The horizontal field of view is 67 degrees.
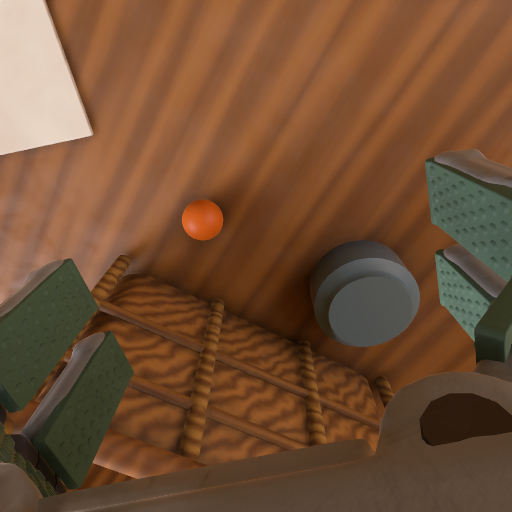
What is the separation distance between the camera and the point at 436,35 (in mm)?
341

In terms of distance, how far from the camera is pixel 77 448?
0.354 ft

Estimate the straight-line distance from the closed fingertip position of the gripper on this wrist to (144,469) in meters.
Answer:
0.190

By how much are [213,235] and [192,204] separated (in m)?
0.037

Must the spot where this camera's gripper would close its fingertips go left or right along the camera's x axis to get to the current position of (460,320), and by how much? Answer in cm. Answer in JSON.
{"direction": "right", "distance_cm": 6.1}

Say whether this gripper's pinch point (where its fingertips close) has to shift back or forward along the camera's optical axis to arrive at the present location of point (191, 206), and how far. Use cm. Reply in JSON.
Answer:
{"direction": "forward", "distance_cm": 25.5}

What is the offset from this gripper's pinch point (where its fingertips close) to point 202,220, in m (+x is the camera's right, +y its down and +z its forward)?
(-0.053, -0.043, 0.249)

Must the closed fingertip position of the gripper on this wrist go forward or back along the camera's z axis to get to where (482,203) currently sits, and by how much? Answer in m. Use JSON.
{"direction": "back", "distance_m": 0.044}

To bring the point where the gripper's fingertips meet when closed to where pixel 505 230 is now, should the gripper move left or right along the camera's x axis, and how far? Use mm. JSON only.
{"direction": "right", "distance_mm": 49}

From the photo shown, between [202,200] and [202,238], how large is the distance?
0.038 meters

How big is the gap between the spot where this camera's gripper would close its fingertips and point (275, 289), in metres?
0.327

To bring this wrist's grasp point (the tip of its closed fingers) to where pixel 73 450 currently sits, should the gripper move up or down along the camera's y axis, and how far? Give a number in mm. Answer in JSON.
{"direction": "down", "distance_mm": 45}

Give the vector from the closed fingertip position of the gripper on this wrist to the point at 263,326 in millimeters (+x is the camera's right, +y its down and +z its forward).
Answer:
(8, 79, 348)

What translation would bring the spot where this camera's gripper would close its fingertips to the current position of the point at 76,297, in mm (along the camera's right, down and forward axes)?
(-58, 5, -6)

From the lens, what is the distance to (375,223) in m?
0.417

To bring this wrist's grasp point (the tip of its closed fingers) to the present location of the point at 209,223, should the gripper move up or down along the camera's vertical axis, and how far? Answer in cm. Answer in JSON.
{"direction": "up", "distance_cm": 4.0}

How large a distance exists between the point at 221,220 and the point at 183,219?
0.038 metres

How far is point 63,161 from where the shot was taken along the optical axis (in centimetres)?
39.4

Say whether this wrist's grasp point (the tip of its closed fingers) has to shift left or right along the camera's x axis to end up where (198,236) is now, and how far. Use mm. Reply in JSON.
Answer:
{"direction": "left", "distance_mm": 59}

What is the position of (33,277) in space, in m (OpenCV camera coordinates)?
(-0.066, 0.006, 0.115)
